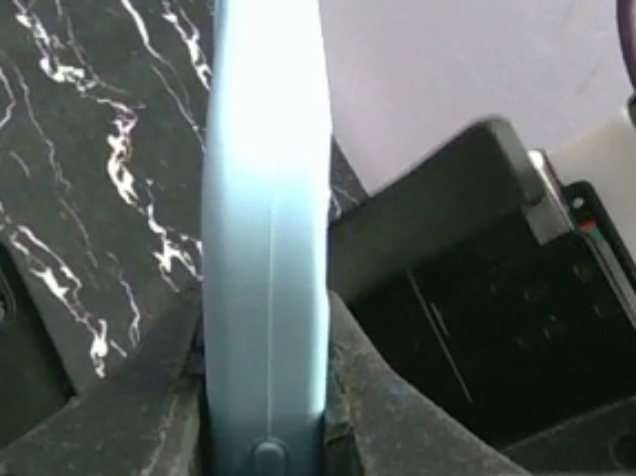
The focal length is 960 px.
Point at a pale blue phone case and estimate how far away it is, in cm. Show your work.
Location: (271, 122)
Opposite edges: (204, 326), (326, 329)
Span in pixels = sqrt((326 - 204)^2 + (329 - 326)^2) = 122 px
Real span ≈ 1.2 cm
Distance from the camera = focal length * real span / span in pixels = 960 * 1.2 / 122 = 9.4 cm
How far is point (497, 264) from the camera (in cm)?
23.0
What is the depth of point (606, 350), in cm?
22.1
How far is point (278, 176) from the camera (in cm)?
9.2
